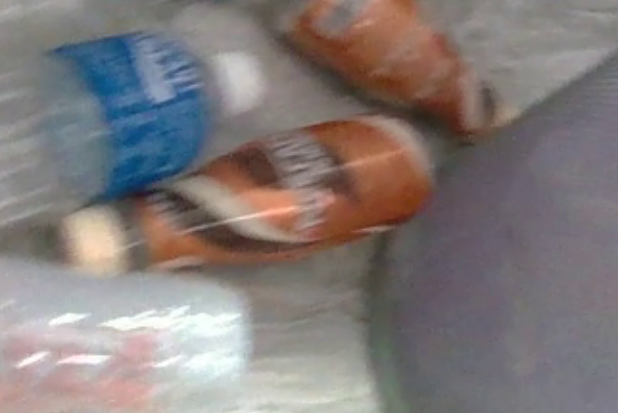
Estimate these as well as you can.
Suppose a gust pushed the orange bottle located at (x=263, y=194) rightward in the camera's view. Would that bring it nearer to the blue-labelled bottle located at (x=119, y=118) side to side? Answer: no
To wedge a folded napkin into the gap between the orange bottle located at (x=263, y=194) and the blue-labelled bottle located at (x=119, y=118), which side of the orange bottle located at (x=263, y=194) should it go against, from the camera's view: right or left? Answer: left
